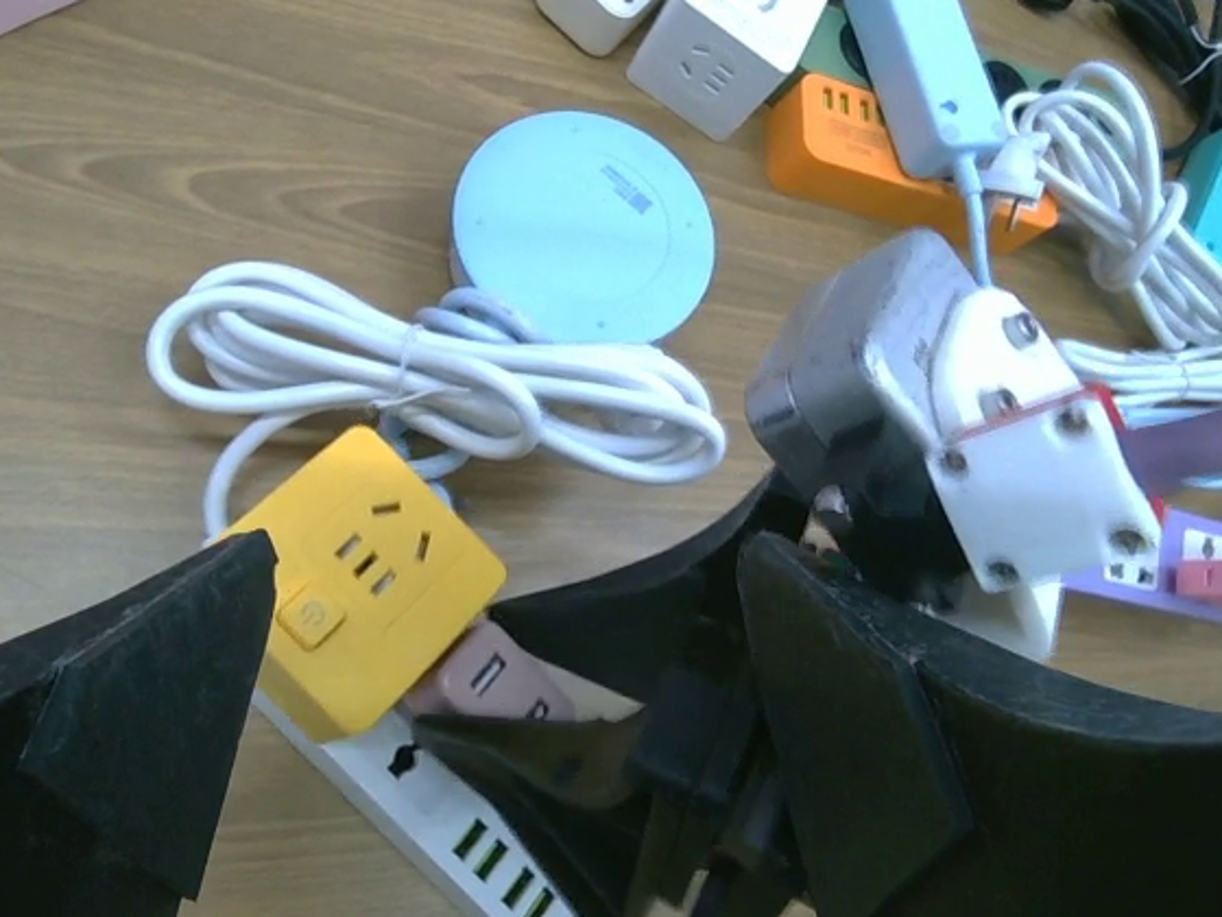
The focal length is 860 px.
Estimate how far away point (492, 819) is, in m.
0.264
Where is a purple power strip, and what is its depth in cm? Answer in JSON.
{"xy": [1192, 536], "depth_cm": 40.6}
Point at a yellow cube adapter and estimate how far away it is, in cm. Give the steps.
Location: (387, 575)
Opposite edges: (263, 503), (425, 671)
Size in the image = sqrt((425 - 263)^2 + (671 - 503)^2) = 233 px
Real size ≈ 5.7 cm
Distance = focal length * real size / size in the image = 860 * 5.7 / 233 = 21.0 cm
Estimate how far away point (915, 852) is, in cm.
8.3
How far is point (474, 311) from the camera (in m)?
0.295
